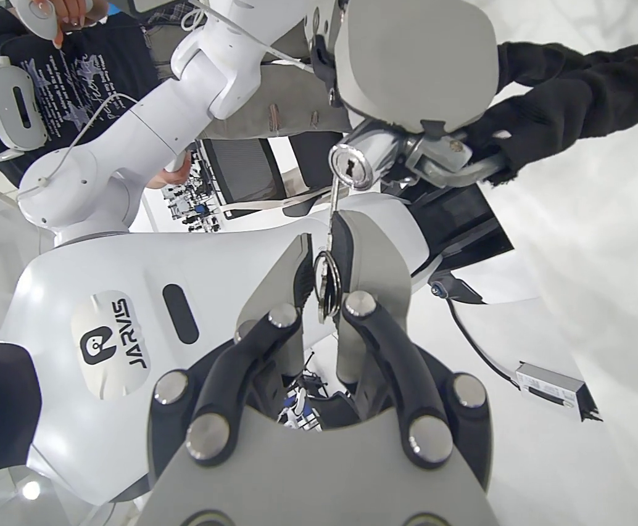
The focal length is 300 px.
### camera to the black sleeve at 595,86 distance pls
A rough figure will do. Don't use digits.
eleven centimetres

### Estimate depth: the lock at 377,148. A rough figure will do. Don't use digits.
nine centimetres

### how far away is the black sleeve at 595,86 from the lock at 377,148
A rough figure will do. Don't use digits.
eleven centimetres

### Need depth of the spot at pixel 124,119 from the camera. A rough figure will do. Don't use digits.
forty-one centimetres

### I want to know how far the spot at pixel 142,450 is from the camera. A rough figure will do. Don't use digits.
twenty-nine centimetres

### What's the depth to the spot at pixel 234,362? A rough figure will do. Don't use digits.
seven centimetres

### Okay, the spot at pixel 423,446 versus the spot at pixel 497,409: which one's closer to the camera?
the spot at pixel 423,446

